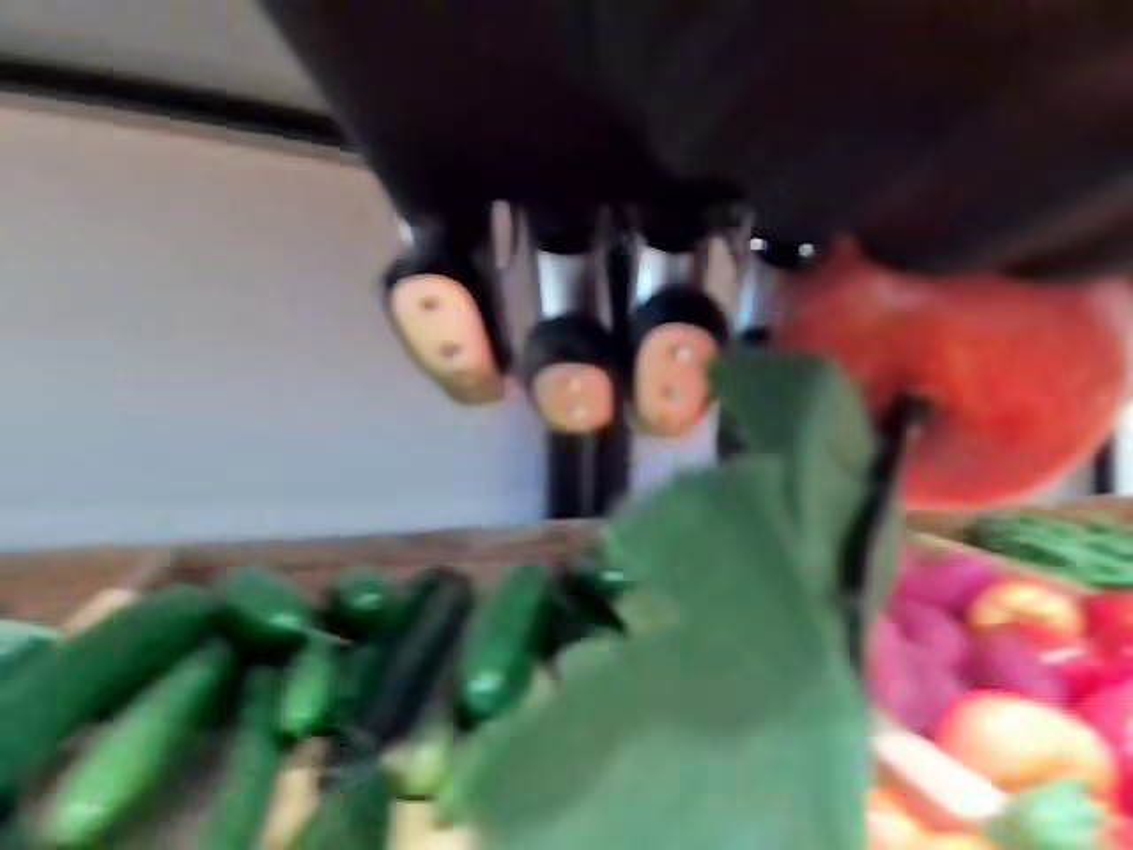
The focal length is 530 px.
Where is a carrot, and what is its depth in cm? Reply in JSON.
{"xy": [992, 379], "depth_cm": 9.2}
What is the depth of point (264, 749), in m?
0.07
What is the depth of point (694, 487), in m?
0.08
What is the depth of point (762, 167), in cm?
6.7
